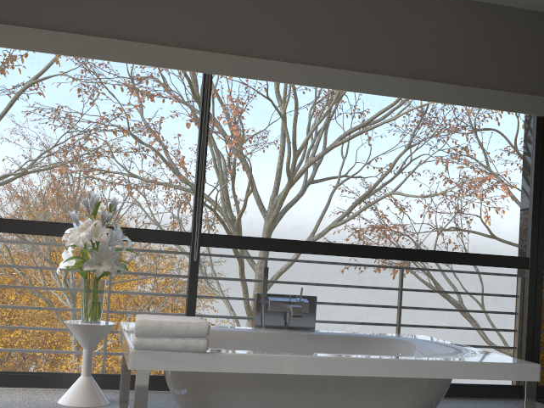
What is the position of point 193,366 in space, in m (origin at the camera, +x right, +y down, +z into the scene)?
(-0.34, 0.70, 3.21)

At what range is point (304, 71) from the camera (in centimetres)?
538

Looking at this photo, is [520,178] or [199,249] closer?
[199,249]

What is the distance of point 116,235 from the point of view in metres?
4.60

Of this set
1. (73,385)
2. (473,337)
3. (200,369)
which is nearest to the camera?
(200,369)

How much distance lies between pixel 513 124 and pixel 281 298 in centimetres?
458

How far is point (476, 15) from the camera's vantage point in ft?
18.8

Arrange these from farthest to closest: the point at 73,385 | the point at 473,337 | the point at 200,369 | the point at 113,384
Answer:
1. the point at 473,337
2. the point at 113,384
3. the point at 73,385
4. the point at 200,369

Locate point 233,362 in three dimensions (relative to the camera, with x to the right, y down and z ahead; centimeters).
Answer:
(-17, 69, 325)

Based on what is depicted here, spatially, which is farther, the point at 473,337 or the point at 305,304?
the point at 473,337

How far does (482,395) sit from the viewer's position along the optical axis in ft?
18.3

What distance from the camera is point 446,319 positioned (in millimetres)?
7379

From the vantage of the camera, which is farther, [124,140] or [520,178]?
[520,178]

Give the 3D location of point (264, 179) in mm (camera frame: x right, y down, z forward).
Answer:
(-71, -229, 7051)

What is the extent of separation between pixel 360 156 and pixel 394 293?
137cm

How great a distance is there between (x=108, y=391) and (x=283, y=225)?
2.58 m

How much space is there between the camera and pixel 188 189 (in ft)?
60.6

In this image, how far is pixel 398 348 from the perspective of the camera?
4533 mm

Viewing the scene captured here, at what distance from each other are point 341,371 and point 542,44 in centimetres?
366

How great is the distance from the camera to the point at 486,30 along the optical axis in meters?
5.75

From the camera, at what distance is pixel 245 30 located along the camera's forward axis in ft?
17.4

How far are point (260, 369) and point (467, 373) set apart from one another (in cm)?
100

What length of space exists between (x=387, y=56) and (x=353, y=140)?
1.85 m
